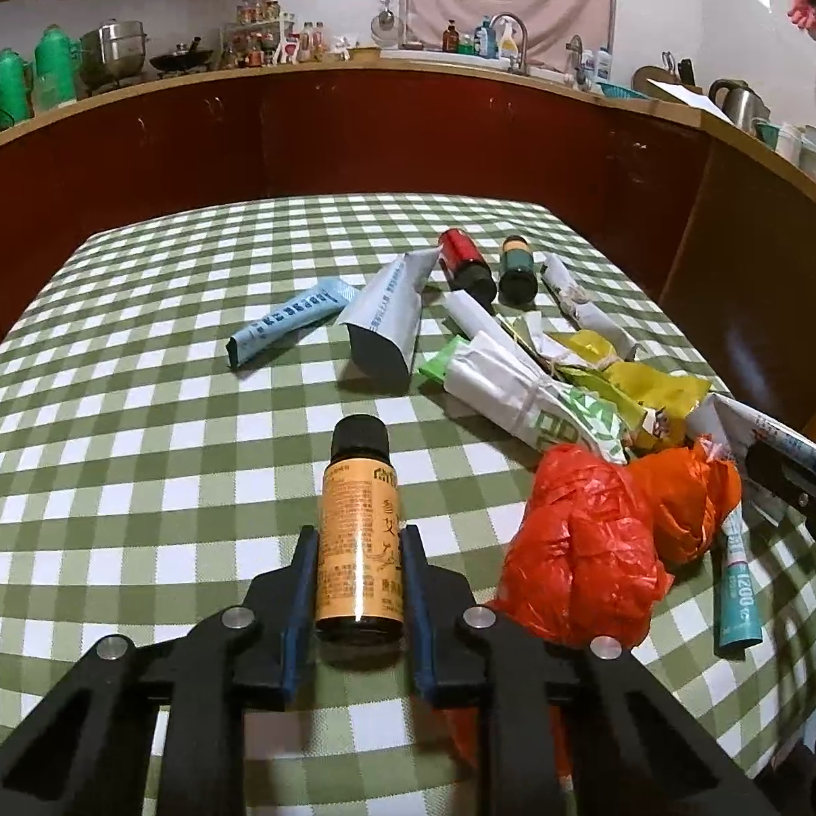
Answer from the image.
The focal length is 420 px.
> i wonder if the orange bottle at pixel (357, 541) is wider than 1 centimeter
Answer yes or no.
Yes
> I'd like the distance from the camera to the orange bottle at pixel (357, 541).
11 centimeters
